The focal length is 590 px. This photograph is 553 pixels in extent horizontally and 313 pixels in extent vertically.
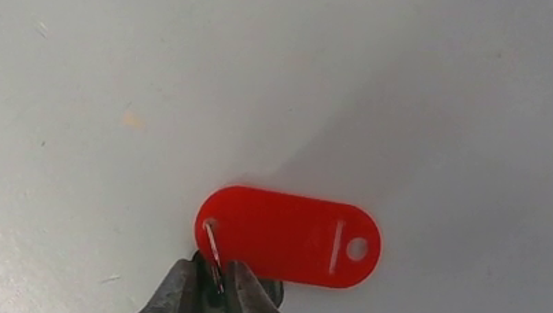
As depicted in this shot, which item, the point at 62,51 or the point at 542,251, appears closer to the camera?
the point at 62,51

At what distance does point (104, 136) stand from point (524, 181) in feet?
0.36

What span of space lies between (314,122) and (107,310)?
0.07 metres

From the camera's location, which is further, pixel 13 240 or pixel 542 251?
pixel 542 251

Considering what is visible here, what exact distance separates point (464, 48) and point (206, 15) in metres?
0.07

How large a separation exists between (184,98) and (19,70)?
0.135ft

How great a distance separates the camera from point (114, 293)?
146mm

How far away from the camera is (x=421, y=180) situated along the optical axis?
6.23 inches

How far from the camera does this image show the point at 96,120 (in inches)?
5.70

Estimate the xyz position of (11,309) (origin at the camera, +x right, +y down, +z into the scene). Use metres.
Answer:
(-0.068, 0.039, 0.142)

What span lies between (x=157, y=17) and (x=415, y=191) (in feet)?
0.26

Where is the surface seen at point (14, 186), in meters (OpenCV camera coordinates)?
(-0.066, 0.007, 0.142)

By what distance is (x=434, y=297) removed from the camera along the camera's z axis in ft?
0.52

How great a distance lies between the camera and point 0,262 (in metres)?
0.14

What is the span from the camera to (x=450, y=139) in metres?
0.16

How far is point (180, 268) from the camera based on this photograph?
137 millimetres

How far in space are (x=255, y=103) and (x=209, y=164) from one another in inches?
0.76

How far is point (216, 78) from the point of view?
149mm

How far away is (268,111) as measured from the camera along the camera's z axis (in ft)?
0.50

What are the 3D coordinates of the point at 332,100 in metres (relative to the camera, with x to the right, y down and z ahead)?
(0.014, -0.014, 0.154)
